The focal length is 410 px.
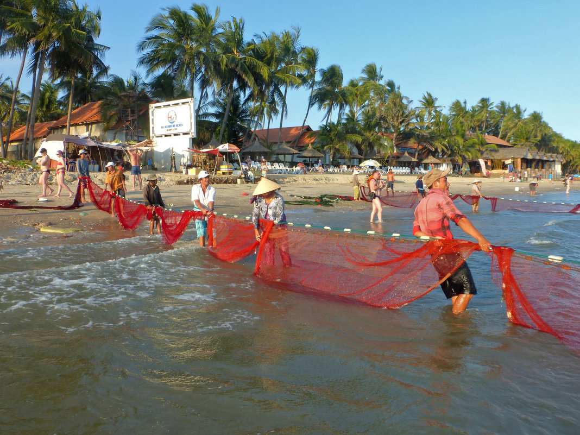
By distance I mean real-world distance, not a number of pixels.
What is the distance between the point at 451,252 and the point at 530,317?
3.69 ft

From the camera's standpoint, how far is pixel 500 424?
2926mm

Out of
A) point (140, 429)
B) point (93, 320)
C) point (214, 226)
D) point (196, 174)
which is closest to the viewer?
point (140, 429)

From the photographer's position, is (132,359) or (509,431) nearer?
(509,431)

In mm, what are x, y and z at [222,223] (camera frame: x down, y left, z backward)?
(108, 1213, -7438)

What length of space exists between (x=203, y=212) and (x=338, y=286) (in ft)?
11.0

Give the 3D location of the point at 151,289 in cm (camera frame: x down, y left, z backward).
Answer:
(102, 196, -583)

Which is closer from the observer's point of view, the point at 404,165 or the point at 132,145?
the point at 132,145

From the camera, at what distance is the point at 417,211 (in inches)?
189

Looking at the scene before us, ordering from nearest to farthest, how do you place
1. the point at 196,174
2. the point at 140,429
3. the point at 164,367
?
the point at 140,429
the point at 164,367
the point at 196,174

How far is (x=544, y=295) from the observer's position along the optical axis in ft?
14.1

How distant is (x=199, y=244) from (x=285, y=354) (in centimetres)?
492

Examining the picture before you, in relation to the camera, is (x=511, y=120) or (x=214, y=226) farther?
(x=511, y=120)

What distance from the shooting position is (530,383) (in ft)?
11.4

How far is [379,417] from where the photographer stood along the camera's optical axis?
2977 mm

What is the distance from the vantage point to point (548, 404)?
125 inches

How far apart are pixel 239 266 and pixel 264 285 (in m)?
1.22

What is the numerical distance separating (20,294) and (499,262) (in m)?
5.79

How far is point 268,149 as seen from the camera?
37688 millimetres

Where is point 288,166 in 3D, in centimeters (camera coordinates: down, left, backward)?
(-504, 13, -4059)

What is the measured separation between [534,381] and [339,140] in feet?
129

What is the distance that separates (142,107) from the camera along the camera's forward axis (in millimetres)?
33000

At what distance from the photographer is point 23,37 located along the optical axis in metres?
26.3
